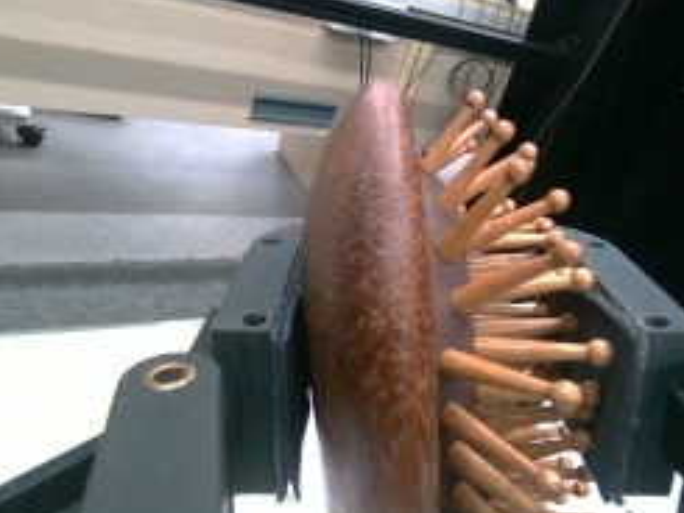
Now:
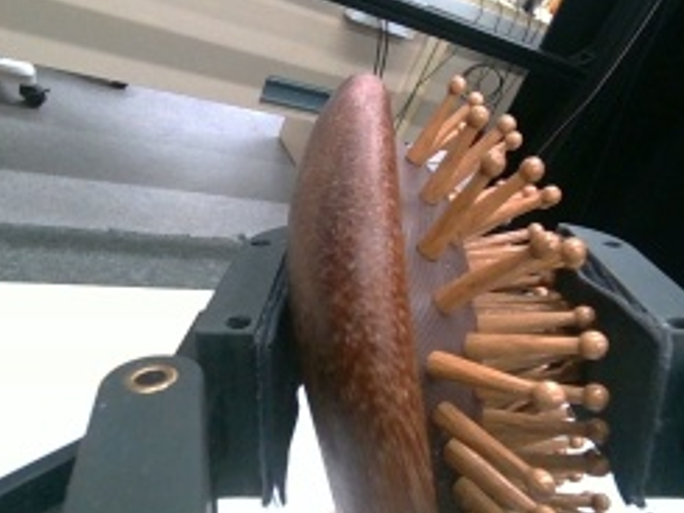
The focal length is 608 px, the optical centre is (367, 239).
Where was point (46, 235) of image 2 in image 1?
[52, 273]
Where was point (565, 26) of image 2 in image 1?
[547, 12]
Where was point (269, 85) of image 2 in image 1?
[258, 102]
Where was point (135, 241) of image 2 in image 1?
[140, 269]
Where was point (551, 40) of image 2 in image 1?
[535, 28]
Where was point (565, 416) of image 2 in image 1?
moved
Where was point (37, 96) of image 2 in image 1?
[35, 135]
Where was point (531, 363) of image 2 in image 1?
moved
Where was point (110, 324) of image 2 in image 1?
[69, 376]
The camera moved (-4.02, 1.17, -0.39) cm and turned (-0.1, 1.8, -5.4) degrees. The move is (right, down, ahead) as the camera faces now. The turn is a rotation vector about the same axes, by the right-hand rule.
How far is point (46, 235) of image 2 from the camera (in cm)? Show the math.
In image 1: (52, 273)
Lens distortion: small
Corrected for the turn = (52, 273) rotated by (0.1, -1.8, 5.4) degrees = (26, 241)
Parallax in x = 26 - 46 = -20 px
Pixels from centre = 26 - 367 = -341 px
Depth = (focal length * move right - pixels from centre * move ahead) / parallax = (608 * (-4.02) - (-341) * (-0.39)) / (-20) = (-2444.16 - 132.99) / (-20) = -2577.15 / (-20) = 128.9 cm
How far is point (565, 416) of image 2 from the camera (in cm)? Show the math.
In image 1: it moved, so can't triangulate
Depth by eye ≈ 8.8 cm
